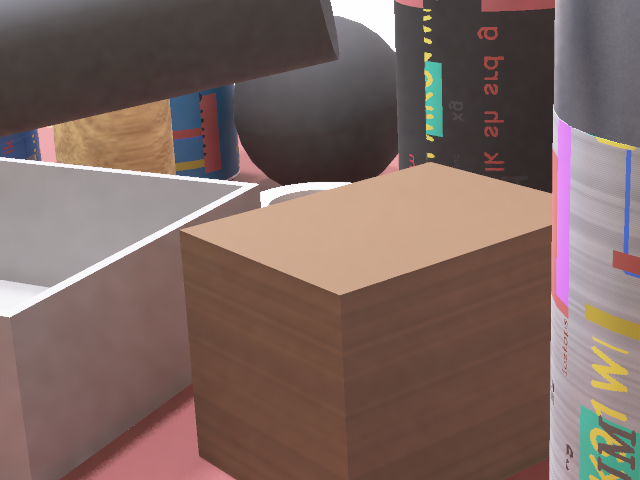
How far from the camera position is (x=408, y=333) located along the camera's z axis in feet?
0.819

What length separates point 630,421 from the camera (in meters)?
0.168

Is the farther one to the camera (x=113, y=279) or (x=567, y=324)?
(x=113, y=279)

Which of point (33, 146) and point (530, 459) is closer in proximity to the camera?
point (530, 459)

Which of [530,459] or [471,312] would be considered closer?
[471,312]

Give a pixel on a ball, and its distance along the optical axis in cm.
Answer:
(324, 114), 44.8 cm

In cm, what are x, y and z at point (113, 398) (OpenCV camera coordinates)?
(-4.8, 3.7, 30.3)

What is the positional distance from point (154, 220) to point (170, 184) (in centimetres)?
1.3

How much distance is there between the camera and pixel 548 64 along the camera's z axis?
1.194 feet

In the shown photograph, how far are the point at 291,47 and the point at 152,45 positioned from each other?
0.019 metres

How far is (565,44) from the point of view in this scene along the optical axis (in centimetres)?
16.7

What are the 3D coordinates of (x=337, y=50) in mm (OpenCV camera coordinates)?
(3, -28, 190)

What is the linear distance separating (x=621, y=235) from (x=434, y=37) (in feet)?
0.709

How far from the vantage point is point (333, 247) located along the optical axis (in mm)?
262

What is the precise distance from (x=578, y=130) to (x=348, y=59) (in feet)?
0.955

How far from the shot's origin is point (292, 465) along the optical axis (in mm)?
264

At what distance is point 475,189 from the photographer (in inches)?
11.64

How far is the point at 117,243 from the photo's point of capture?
37.9cm
